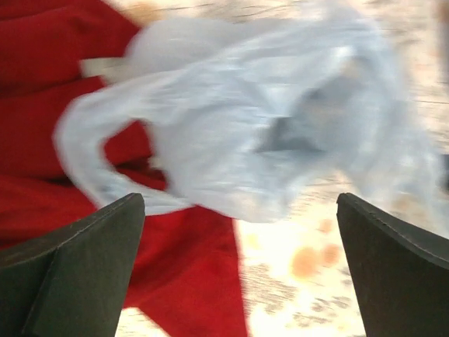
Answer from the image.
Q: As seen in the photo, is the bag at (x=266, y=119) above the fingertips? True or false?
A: True
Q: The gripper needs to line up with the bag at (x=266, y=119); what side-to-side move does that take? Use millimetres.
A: 15 mm to the right
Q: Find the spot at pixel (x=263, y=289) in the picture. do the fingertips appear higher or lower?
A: Higher
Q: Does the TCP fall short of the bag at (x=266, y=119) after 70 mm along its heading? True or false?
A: True
